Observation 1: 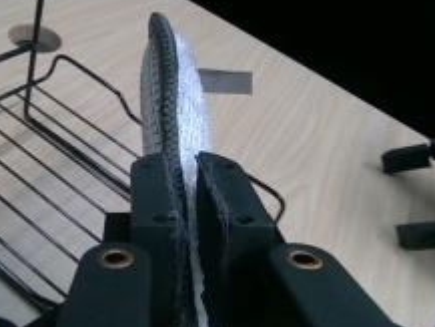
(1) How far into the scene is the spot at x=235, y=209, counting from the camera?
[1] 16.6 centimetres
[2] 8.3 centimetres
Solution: 2
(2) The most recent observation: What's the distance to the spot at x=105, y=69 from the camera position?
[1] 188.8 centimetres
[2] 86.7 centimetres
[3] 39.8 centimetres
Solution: 3
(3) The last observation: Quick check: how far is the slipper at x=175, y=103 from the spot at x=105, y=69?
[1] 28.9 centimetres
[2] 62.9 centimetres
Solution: 1
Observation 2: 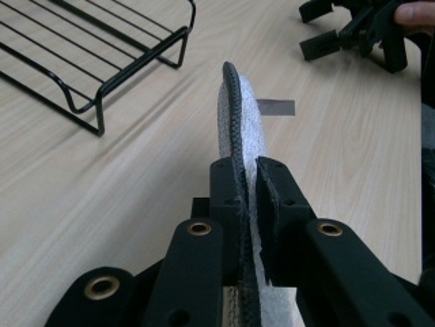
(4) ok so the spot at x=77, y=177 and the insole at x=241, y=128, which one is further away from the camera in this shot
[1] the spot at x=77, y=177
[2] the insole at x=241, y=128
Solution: 1
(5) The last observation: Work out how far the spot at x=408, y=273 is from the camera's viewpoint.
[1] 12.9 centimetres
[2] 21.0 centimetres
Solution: 2
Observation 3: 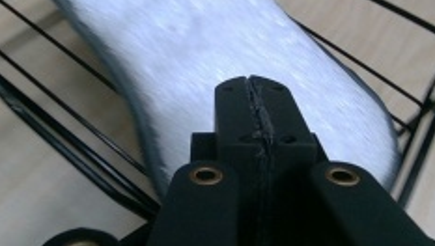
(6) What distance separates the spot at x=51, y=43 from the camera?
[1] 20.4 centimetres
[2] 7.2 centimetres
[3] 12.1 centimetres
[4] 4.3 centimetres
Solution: 1
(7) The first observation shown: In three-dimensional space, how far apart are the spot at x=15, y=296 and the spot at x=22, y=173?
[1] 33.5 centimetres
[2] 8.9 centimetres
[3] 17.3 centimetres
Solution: 2
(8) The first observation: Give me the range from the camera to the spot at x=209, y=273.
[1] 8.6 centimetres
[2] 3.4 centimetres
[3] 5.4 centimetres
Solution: 1
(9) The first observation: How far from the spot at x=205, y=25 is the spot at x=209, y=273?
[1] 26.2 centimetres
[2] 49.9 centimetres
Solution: 2
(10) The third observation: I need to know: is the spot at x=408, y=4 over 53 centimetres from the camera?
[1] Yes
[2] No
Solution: 2
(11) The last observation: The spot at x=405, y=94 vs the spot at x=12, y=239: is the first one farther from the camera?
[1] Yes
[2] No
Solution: 1
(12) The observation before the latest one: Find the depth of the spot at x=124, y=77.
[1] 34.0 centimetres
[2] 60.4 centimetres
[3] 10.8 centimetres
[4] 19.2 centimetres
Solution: 4
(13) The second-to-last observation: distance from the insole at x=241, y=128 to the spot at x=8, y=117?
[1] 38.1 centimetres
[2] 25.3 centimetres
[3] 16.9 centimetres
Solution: 3
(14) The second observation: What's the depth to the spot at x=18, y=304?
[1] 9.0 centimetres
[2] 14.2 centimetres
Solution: 2
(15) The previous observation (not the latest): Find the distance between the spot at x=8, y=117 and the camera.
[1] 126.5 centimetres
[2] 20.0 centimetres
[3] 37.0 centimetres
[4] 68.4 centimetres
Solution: 2
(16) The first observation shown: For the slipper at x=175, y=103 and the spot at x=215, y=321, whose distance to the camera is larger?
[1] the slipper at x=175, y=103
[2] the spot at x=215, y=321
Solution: 1
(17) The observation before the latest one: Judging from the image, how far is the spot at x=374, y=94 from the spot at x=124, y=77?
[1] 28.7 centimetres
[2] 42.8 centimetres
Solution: 1
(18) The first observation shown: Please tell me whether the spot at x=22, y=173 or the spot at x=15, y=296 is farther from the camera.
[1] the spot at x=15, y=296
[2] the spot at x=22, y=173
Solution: 2
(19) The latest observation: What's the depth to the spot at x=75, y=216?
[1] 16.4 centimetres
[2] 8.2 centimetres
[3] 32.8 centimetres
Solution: 1
